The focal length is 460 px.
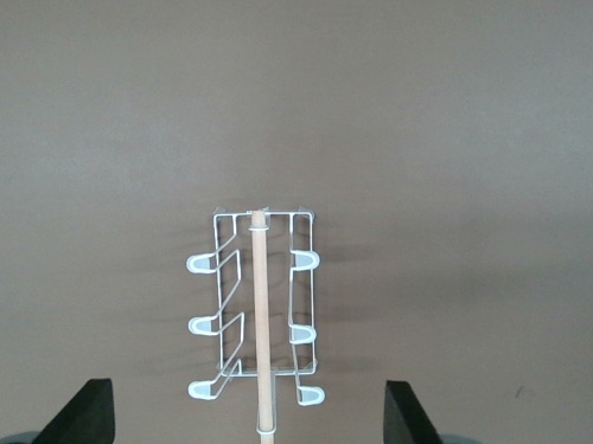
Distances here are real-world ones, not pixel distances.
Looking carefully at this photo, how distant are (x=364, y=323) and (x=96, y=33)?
536mm

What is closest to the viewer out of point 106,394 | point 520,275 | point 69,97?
point 106,394

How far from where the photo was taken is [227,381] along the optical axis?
0.644m

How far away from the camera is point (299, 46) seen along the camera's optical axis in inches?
24.14

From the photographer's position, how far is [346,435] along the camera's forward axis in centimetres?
66.2

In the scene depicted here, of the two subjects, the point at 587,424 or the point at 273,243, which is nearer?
the point at 273,243

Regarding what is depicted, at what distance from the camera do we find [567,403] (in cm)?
67.0

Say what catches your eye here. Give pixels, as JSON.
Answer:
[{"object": "holder", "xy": [256, 319]}]

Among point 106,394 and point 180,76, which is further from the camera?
point 180,76

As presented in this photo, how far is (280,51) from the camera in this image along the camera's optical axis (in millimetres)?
613

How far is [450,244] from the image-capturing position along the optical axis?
2.111 feet

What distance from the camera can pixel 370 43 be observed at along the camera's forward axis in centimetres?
61.7

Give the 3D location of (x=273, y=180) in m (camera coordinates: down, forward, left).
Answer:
(-0.056, 0.626, 0.032)

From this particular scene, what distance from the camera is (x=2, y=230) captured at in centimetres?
61.6

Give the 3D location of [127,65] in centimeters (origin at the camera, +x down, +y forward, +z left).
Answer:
(-20.8, 60.6, 22.5)

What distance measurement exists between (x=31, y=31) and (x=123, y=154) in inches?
7.90

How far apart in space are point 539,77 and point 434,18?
0.529 ft

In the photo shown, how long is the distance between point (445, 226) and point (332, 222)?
0.511ft
